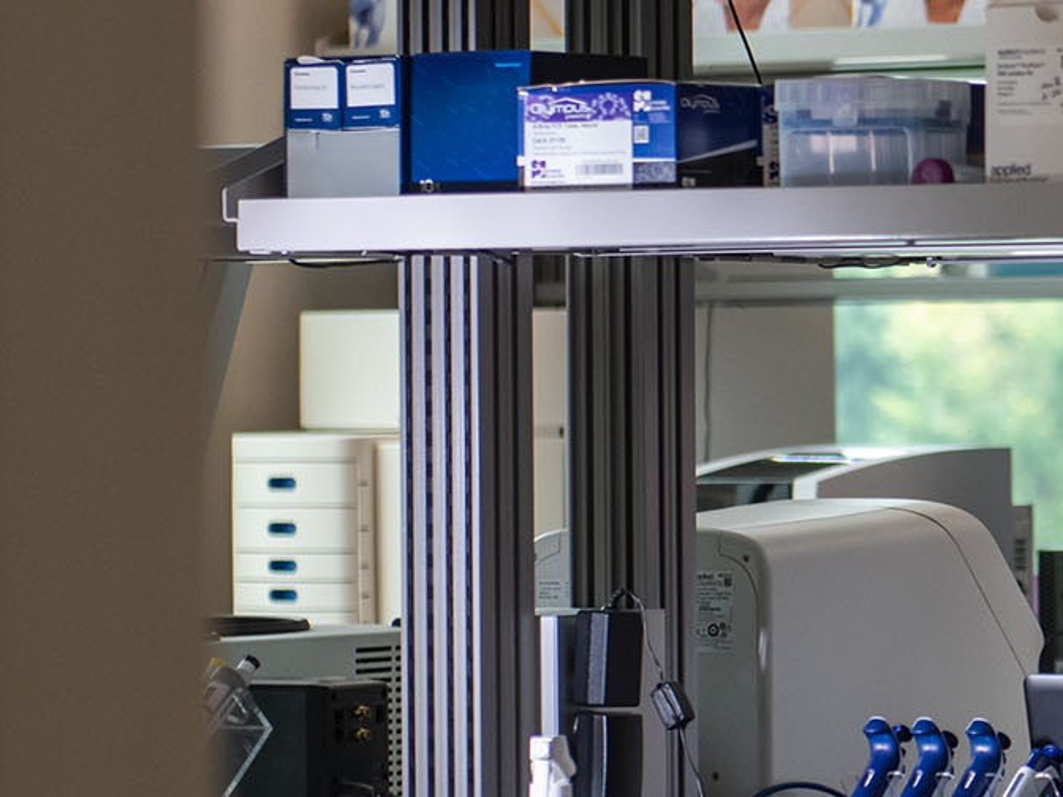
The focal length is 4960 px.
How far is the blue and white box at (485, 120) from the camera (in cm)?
402.4
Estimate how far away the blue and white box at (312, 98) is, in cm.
407.1
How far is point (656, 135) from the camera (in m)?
3.929
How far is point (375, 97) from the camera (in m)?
4.051
